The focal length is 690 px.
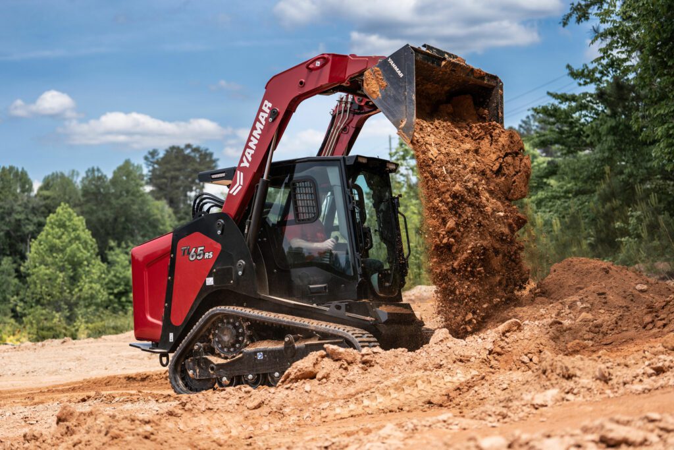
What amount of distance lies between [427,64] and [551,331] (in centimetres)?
278

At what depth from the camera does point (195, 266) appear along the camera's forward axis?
760cm

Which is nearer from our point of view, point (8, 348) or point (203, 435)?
point (203, 435)

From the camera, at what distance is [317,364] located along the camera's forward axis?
623 centimetres

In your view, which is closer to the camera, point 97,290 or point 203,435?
point 203,435

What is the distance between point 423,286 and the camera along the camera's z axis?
632 inches

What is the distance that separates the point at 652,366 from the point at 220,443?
3.08 m

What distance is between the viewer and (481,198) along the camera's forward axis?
6.58m

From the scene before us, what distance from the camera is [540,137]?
1877 centimetres

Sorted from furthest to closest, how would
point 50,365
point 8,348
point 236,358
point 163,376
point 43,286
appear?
1. point 43,286
2. point 8,348
3. point 50,365
4. point 163,376
5. point 236,358

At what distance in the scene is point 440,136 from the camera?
6727 millimetres

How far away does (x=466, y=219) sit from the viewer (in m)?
6.47

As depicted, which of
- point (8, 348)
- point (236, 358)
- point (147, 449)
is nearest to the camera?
point (147, 449)

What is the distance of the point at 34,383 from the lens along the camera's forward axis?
10844mm

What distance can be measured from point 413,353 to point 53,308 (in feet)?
140

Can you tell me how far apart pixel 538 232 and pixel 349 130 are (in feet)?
27.4

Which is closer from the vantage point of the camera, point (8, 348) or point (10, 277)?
point (8, 348)

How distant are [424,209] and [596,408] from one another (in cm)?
298

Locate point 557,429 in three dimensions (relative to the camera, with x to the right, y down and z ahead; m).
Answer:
(1.15, 1.06, 3.58)

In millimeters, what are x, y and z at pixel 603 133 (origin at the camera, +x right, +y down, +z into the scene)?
(5980, -2050, 15375)

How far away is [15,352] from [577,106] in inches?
557

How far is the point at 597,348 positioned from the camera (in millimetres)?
5707

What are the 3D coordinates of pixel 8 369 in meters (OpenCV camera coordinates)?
(-5.94, 2.61, 12.39)
